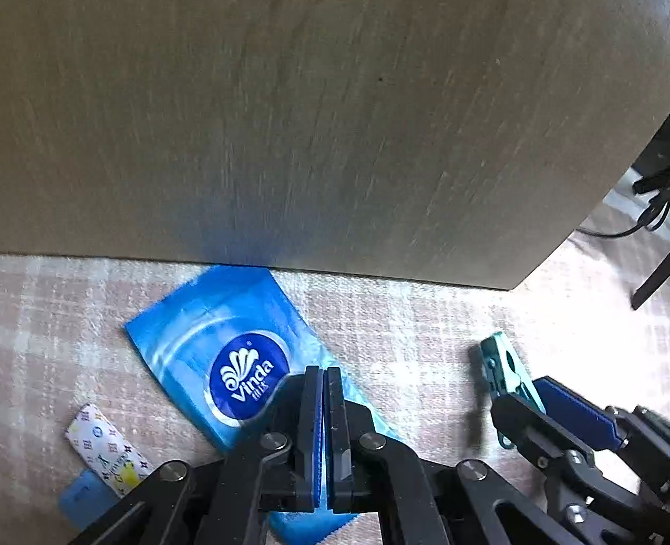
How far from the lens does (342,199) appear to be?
0.114m

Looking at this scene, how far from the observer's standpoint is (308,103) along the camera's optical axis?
8.5cm

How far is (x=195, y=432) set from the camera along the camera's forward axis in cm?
10.8

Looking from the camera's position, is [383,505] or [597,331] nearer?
[383,505]

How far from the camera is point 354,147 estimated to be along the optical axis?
9.7cm

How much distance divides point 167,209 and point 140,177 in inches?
0.70

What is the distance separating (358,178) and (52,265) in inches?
6.25

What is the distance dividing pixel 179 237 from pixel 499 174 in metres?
0.129

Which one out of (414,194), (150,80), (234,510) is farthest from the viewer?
(414,194)

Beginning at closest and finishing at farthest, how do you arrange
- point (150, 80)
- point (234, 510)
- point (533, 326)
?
point (234, 510), point (150, 80), point (533, 326)

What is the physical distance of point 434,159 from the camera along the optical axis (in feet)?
0.332

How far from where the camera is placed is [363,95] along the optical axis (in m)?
0.083

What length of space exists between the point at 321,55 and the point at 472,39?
0.043m

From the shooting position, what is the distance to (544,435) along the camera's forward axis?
3.78 inches

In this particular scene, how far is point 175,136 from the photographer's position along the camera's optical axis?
0.290ft

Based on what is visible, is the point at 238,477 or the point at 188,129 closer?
the point at 238,477

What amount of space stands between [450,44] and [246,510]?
122 mm

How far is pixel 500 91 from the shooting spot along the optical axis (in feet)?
0.260

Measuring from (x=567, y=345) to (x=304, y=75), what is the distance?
0.660 ft

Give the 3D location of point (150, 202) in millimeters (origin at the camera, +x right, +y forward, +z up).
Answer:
(-71, 108, 28)

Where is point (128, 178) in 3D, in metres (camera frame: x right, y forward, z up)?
(-0.076, 0.098, 0.036)

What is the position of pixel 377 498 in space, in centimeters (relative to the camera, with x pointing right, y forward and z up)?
(1.0, 6.1, -5.2)

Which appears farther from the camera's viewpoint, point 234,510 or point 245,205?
point 245,205
